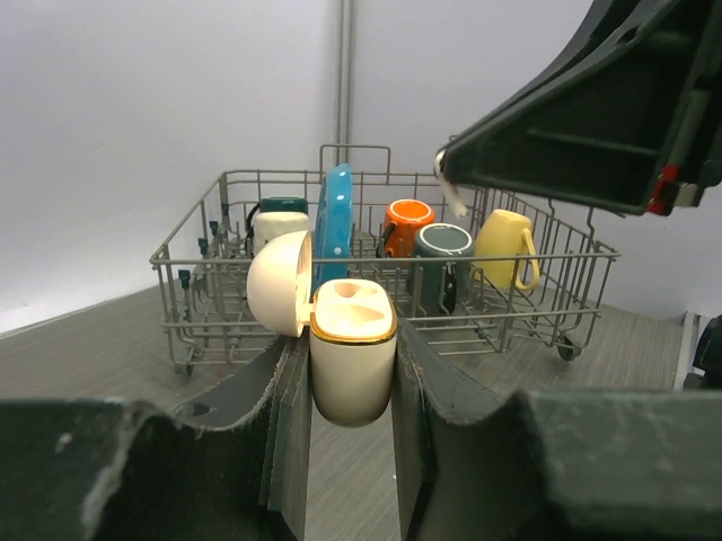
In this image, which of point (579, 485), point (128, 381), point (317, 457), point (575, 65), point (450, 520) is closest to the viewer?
point (579, 485)

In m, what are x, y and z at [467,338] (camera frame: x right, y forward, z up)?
(0.144, 0.604, -0.090)

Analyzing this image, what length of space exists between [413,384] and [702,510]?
0.198ft

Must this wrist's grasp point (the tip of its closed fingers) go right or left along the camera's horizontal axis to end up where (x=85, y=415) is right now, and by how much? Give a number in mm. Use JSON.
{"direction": "left", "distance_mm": 18}

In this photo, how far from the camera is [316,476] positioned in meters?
0.392

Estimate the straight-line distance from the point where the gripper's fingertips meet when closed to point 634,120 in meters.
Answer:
0.136

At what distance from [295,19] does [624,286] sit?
0.756 meters

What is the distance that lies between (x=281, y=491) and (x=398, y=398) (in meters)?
0.035

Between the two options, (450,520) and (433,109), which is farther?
(433,109)

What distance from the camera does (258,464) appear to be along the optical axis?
6.0cm

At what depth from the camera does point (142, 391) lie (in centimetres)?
48.2

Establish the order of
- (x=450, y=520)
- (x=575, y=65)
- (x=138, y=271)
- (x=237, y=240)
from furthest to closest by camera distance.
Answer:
(x=237, y=240) → (x=138, y=271) → (x=575, y=65) → (x=450, y=520)

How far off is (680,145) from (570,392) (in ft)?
0.597

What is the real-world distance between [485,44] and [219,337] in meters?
0.648

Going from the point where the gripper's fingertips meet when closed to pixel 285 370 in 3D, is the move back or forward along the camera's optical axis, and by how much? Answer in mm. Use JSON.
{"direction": "back", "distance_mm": 53}

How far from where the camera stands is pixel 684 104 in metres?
0.158

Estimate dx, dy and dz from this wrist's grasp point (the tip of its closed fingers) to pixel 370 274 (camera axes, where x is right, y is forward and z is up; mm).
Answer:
(18, 607, 16)

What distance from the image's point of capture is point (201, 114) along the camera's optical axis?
2.402 ft

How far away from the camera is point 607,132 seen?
17.3cm

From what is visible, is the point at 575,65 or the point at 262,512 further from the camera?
the point at 575,65

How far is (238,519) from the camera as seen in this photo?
6.1 cm

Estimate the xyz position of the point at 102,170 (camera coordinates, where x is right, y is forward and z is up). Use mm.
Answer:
(-379, 640, 149)

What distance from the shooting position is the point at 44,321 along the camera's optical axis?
2.014 ft

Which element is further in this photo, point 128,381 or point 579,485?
point 128,381

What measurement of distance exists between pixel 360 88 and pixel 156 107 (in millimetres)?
433

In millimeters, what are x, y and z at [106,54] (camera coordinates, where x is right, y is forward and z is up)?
(-349, 599, 299)

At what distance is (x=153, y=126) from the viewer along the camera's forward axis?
678mm
